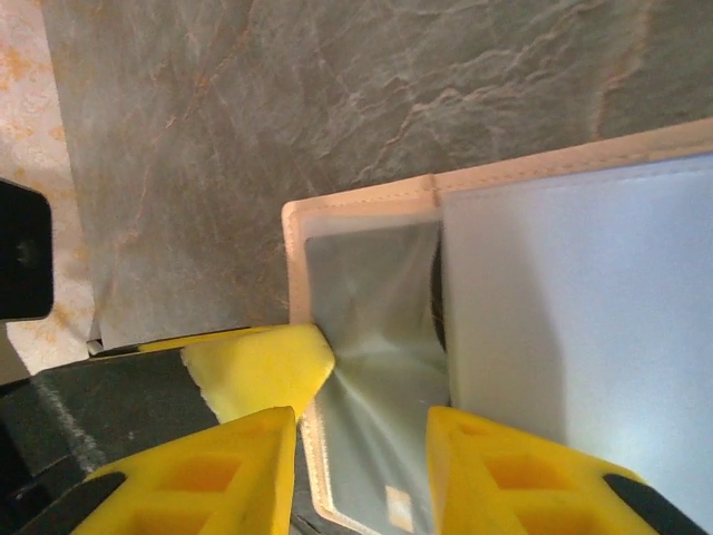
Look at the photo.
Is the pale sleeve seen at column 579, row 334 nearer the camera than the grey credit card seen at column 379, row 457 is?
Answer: Yes.
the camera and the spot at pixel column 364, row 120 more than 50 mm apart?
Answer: Yes.
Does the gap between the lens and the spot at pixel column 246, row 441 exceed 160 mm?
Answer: No.
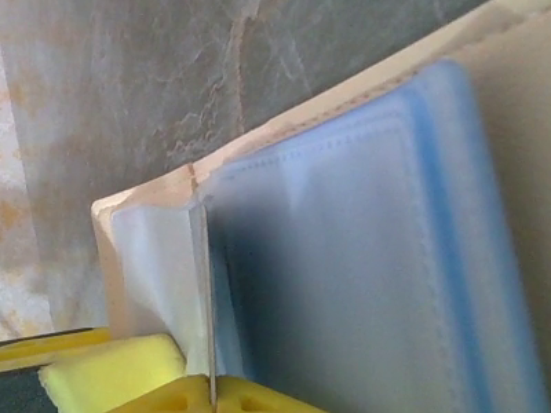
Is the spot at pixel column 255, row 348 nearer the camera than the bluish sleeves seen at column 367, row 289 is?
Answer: No.
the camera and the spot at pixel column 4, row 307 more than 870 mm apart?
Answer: No.
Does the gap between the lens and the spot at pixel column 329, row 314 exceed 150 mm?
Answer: No.
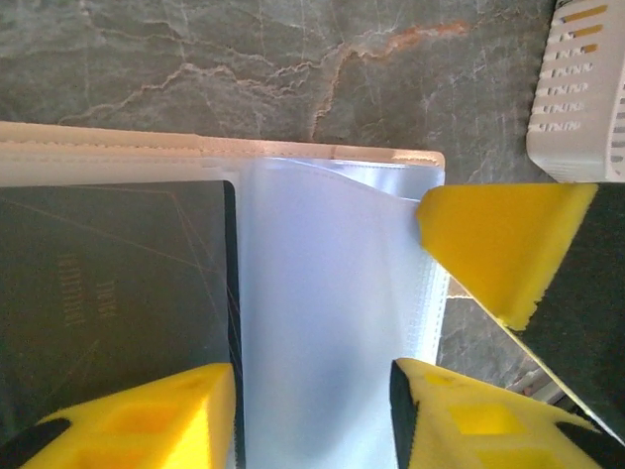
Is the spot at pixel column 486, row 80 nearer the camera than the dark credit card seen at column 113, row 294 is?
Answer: No.
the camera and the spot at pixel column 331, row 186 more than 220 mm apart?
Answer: No.
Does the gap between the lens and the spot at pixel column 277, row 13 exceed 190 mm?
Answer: No.
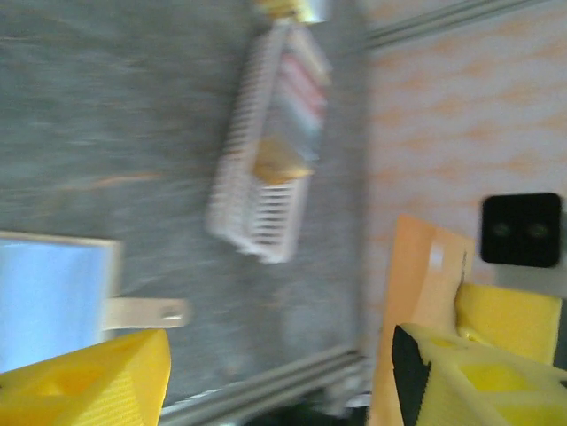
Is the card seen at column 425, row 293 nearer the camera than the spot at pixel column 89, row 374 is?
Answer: No.
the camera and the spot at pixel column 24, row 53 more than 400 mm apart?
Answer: No.
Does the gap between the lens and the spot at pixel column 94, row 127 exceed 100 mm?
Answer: Yes.
